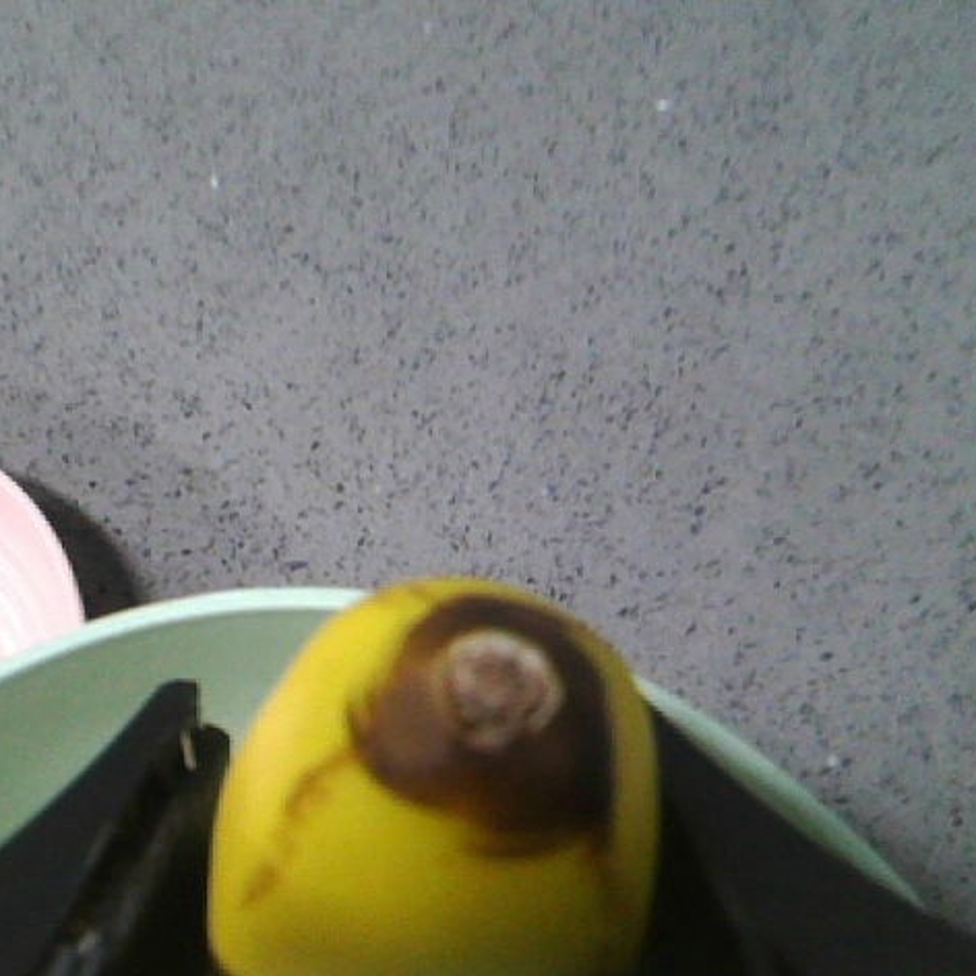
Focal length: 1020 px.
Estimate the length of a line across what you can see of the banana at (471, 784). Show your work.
Real size ~ 3.5 cm
Edge pixels: (224, 784), (656, 784)
Size in the image = 656 - 224 = 432 px
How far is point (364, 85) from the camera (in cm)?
37.1
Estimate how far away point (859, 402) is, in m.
0.269
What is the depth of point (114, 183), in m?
0.366
